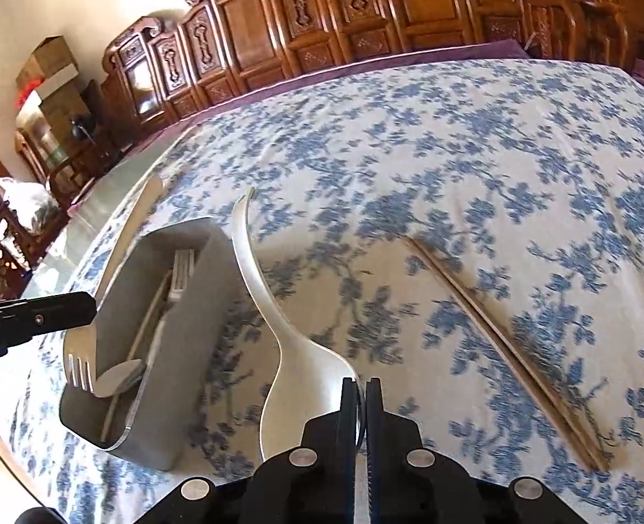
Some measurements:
Prompt: Which is farther away in this picture, the point at (416, 150) or the point at (242, 58)?
Response: The point at (242, 58)

Prompt: Of the point at (238, 92) and the point at (298, 298), which has the smaller depth?
Response: The point at (298, 298)

Prompt: Is the separation between the point at (640, 288) and the camera under 10 centimetres?
Response: No

